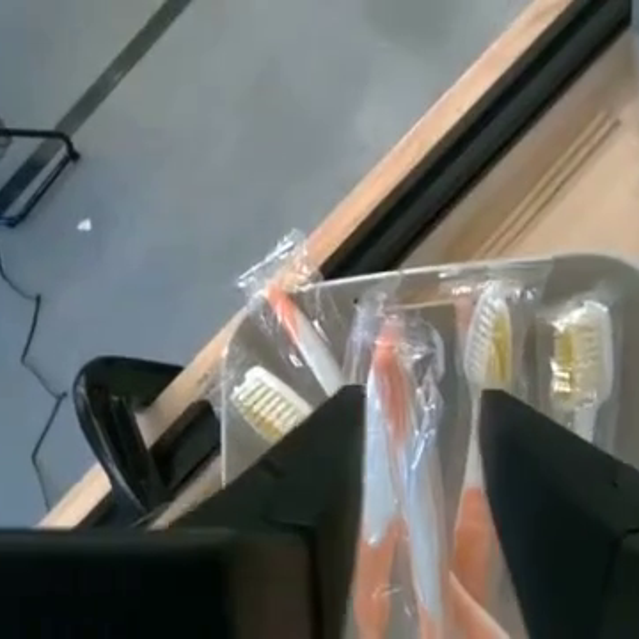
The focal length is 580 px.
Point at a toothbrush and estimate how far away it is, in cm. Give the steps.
Position in the image: (270, 405)
Edges: (248, 422), (284, 386)
Span in the image = sqrt((284 - 248)**2 + (422 - 386)**2) = 51 px
Physical span ~ 1.6 cm
Depth = focal length * physical span / span in the image = 580 * 1.6 / 51 = 18.2 cm
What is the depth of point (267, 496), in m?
0.066
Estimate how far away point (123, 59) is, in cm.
153.4
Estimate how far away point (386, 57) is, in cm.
127.8
